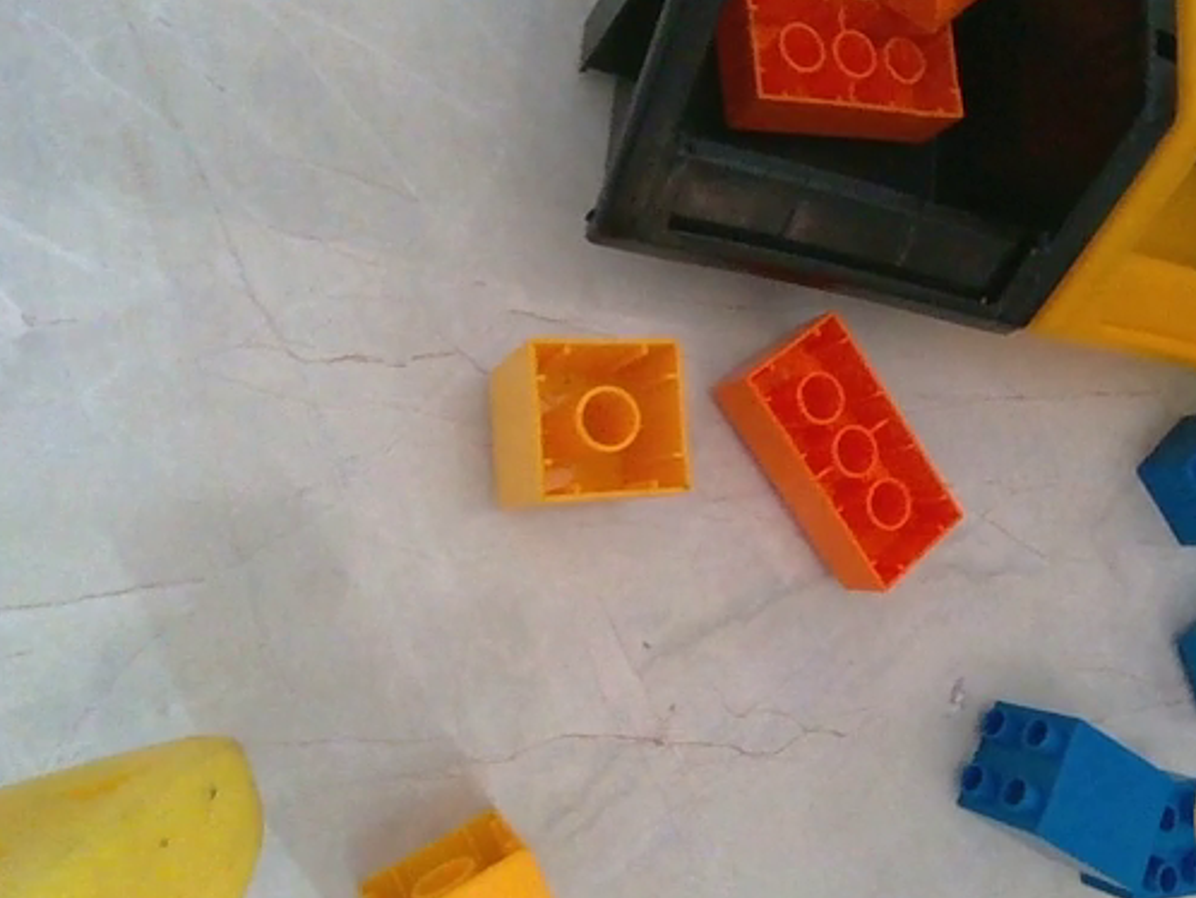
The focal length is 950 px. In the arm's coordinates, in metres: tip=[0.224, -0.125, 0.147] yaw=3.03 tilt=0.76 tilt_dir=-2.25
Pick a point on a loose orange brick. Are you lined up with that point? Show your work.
Loose orange brick: at (839, 447)
Spot straight below the gripper: (455, 678)
Offset right in the picture ≈ 0.091 m
Offset up in the picture ≈ 0.054 m
Picture right, in the arm's axes = (cos(yaw), sin(yaw)) = (cos(3.03), sin(3.03)) = (-0.994, 0.111)
Picture up, in the arm's axes = (-sin(yaw), cos(yaw)) = (-0.111, -0.994)
Move = offset right · picture right + offset up · picture up = 0.091 · (-0.994, 0.111) + 0.054 · (-0.111, -0.994) = (-0.096, -0.044) m
Target = tip + move = (0.224, -0.125) + (-0.096, -0.044) = (0.128, -0.169) m
Length of the move = √((-0.096)² + (-0.044)²) = 0.106 m
Lined up (within 0.02 m)? 0.106 ≥ 0.02, so no
